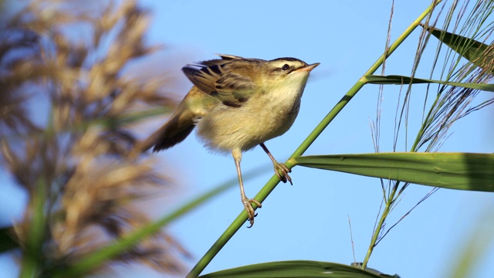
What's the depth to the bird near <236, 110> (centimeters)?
Its depth is about 52.5 centimetres.
